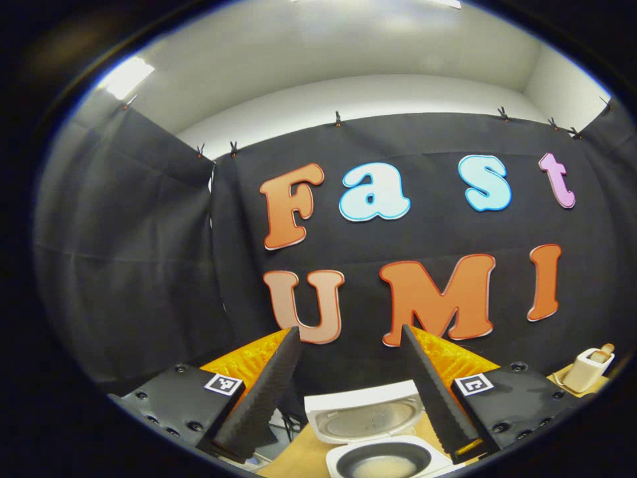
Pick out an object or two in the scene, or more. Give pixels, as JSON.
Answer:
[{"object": "rice cooker", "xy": [381, 445]}]

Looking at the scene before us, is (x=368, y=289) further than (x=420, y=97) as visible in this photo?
No

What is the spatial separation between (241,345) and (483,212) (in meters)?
1.09

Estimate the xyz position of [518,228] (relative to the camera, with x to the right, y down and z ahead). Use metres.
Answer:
(0.629, -0.041, 0.450)

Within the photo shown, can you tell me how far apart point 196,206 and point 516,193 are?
1.25 meters

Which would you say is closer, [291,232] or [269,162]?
[291,232]

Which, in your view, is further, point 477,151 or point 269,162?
point 269,162

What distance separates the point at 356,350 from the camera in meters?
0.60

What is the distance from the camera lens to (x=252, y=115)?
3.182 feet

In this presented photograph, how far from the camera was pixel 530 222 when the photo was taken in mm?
432

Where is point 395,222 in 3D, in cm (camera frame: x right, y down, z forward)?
(23.1, -5.7, 60.7)

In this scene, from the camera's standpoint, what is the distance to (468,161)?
544mm

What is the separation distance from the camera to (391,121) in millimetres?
684

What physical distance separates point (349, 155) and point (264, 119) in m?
0.57

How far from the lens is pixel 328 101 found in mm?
817

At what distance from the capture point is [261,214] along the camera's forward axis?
79.9cm

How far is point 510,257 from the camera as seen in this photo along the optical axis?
451 mm

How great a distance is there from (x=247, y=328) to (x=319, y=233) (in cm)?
54.0
